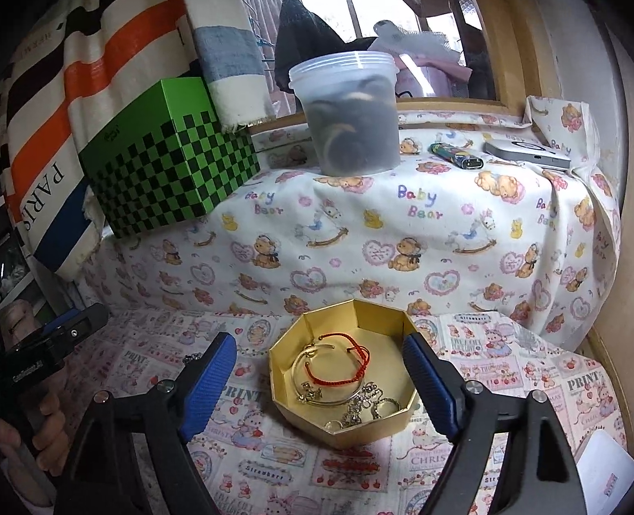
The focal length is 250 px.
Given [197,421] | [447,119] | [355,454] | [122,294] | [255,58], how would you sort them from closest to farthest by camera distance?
[197,421] < [355,454] < [255,58] < [447,119] < [122,294]

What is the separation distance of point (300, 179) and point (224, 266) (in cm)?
12.9

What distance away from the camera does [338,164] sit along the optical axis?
0.20m

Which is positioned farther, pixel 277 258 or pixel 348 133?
pixel 277 258

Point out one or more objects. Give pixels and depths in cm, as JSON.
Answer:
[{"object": "gold box", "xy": [344, 431], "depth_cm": 12.1}]

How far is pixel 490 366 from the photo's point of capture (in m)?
0.17

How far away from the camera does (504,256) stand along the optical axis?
17.9cm

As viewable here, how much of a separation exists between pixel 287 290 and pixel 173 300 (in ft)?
0.62

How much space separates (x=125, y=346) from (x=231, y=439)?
0.24 metres

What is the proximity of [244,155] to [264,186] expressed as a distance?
0.08 m

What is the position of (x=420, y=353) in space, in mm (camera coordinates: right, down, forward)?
(42, 39, 91)

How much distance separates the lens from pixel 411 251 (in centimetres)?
20.7

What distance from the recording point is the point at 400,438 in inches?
5.42

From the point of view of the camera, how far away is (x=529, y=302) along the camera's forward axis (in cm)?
19.9

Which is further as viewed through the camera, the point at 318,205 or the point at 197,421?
the point at 318,205

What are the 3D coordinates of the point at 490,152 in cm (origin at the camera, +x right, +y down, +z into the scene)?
(18.1, -11.3, 20.0)

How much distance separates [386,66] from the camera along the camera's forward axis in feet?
0.49

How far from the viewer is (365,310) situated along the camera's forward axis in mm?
225
